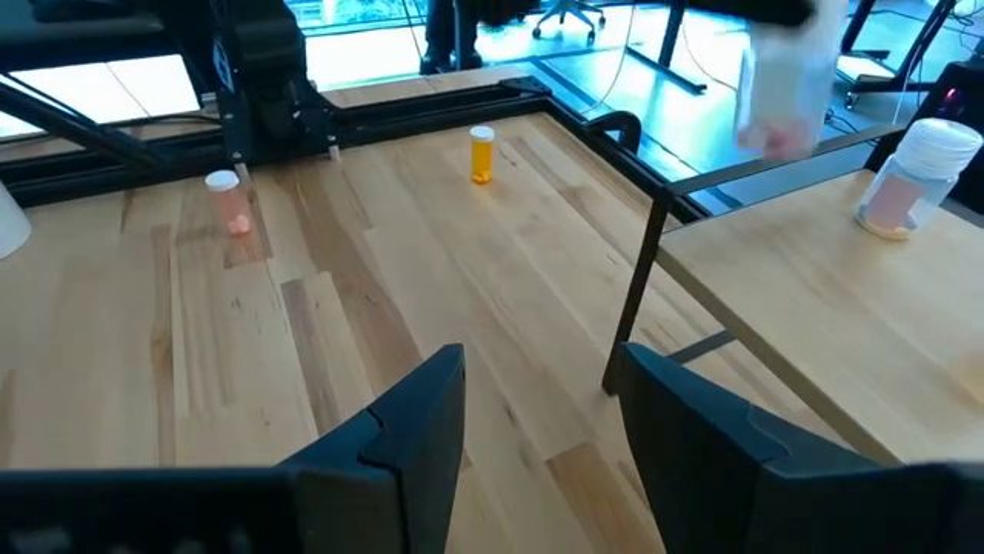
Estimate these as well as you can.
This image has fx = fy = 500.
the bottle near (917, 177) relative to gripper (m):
0.21 to the right, 0.01 up, 0.17 forward
